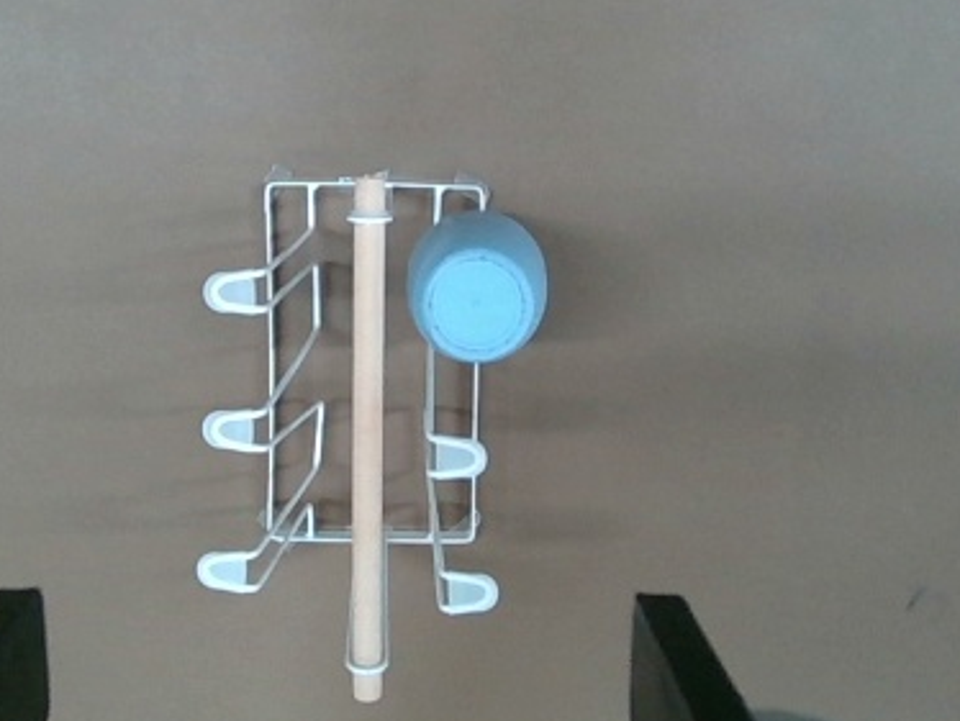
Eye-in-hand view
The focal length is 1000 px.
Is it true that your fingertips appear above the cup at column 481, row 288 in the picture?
No.
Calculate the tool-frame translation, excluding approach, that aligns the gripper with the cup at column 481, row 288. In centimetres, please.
Right 4.6cm, up 3.2cm.
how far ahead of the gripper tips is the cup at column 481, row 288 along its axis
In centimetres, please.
Around 29.4cm.
